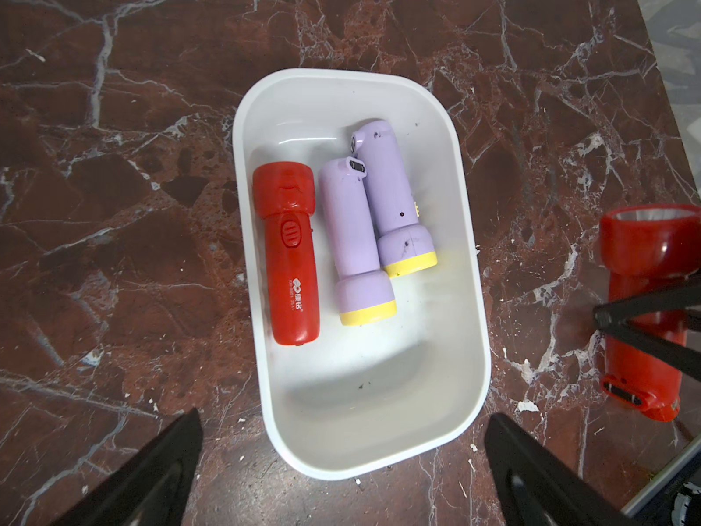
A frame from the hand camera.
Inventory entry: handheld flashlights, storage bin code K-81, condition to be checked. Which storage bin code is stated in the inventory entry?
The stated storage bin code is K-81.
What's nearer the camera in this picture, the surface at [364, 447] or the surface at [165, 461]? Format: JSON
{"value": "surface at [165, 461]"}
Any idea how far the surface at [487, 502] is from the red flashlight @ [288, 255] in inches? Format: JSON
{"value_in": 11.4}
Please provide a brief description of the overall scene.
A white container holding several flashlights rests on a dark, glossy stone-like surface. Another flashlight is held by a black gripper at the right, and dark gripper fingers are visible along the lower edge of the view.
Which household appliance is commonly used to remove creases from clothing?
A clothes iron
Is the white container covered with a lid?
No, the white container is open.
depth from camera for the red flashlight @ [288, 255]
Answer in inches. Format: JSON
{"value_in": 8.1}
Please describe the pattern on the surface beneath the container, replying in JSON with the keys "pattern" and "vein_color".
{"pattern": "marbled with irregular veins", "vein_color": "whitish gray"}
